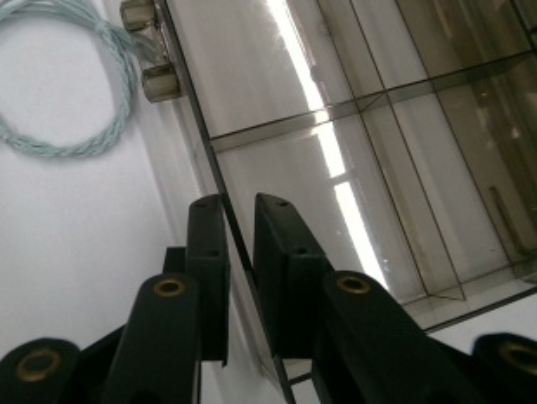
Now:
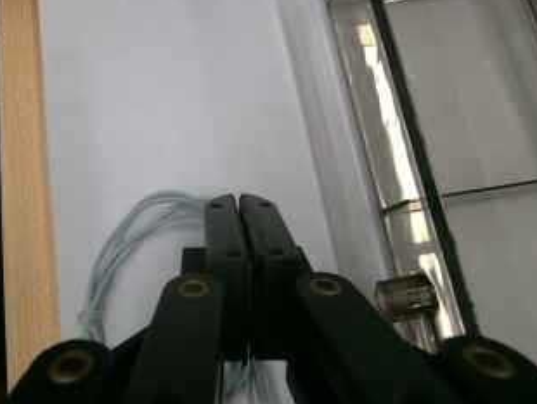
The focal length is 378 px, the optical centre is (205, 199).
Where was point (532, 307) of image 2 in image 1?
[257, 40]
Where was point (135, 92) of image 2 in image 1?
out of view
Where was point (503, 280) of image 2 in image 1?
[236, 23]
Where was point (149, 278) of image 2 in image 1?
out of view
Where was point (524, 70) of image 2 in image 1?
out of view
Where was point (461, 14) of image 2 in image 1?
out of view
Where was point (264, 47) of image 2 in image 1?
out of view
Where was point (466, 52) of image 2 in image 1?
out of view
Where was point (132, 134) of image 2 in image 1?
out of view
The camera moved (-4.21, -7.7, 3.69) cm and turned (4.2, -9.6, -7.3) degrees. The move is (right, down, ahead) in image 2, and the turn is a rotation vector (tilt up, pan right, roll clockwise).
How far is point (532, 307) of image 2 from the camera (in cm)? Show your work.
In image 1: (257, 40)
Lens distortion: small
Corrected for the turn = (257, 40) rotated by (-4.2, 9.6, 7.3) degrees = (340, 78)
Disparity in y = 78 - 307 = -229 px
Pixels from centre = 78 - 199 = -121 px
Depth = (focal length · move down - pixels from centre · move ahead) / disparity = (378 · (-7.7) - (-121) · 3.69) / (-229) = (-2910.6 - (-446.49)) / (-229) = -2464.11 / (-229) = 10.8 cm
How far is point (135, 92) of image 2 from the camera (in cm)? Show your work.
In image 1: out of view, so can't triangulate
Depth ≈ 12.3 cm
